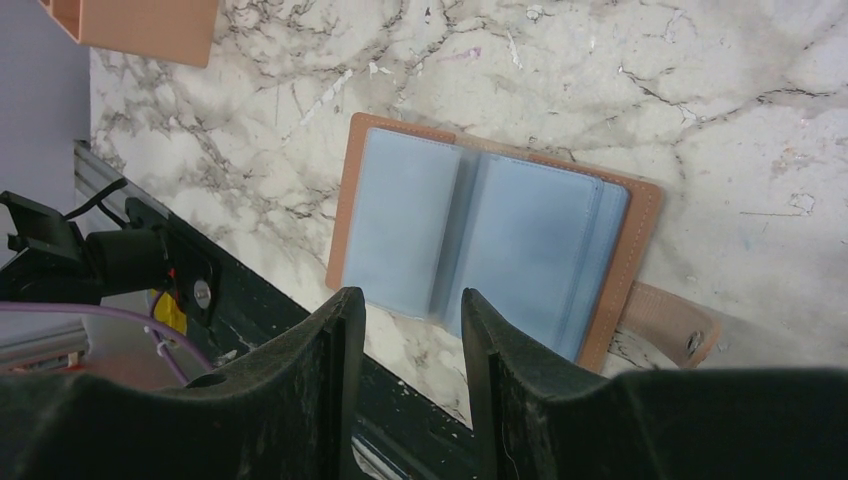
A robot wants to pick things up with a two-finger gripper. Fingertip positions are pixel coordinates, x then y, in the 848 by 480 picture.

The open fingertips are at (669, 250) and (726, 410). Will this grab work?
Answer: Yes

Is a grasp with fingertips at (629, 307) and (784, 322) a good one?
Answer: Yes

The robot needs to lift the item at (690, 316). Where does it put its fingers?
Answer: [[608, 325], [797, 343]]

